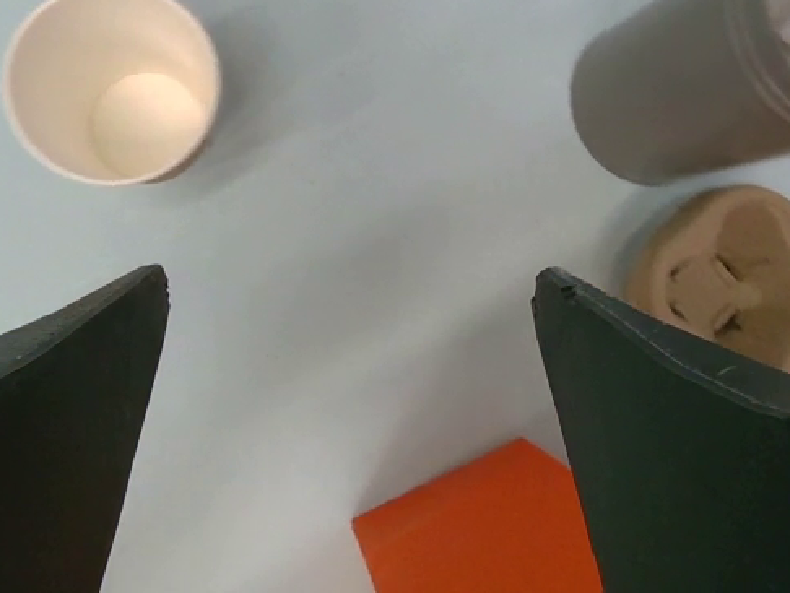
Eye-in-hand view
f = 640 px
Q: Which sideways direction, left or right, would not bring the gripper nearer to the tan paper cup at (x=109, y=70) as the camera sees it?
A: right
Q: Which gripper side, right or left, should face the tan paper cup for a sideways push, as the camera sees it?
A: left
